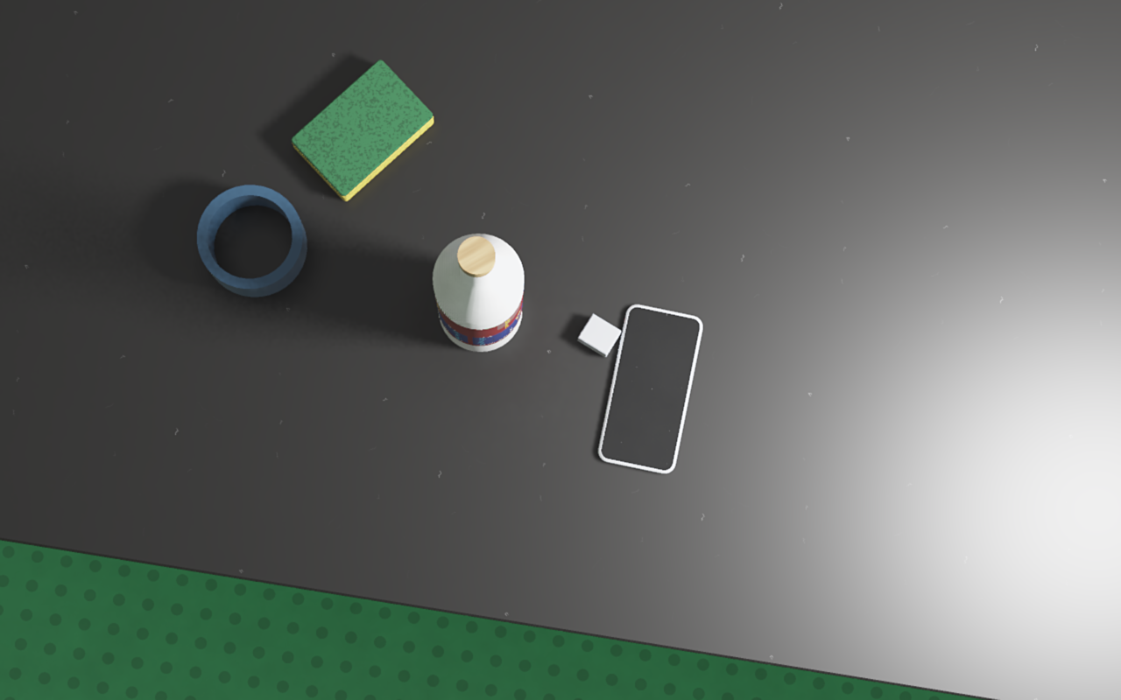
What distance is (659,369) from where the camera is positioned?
210.6cm

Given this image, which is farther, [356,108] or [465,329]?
[356,108]

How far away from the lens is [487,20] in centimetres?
215.2

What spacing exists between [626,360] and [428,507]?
224 millimetres

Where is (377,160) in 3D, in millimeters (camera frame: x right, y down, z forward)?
(-166, -172, 2103)

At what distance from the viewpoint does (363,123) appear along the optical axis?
210.8 cm

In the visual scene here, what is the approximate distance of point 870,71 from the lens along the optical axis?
2155 millimetres

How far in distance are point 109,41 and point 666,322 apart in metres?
0.576

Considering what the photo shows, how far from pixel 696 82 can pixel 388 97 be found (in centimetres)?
28.6

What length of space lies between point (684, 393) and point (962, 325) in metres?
0.265

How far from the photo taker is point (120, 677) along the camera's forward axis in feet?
9.711

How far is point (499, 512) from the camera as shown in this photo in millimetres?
2094

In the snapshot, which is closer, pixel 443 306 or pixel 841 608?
pixel 443 306

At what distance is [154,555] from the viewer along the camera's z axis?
6.829ft

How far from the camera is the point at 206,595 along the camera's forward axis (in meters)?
2.976

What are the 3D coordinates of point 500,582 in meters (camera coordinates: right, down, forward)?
(-0.054, 0.209, 2.086)
